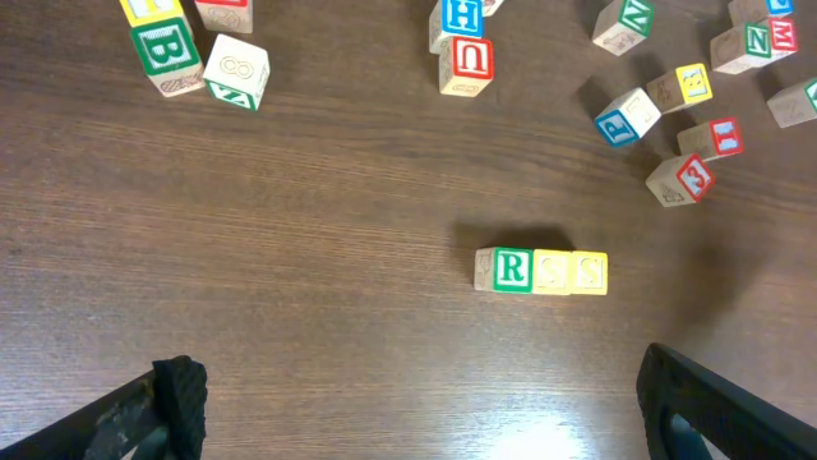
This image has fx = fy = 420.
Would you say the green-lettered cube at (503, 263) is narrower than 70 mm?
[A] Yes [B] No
[A] Yes
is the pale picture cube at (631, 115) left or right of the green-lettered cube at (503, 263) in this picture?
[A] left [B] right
[B] right
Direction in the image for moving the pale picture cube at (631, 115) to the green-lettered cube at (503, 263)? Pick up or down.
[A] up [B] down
[B] down
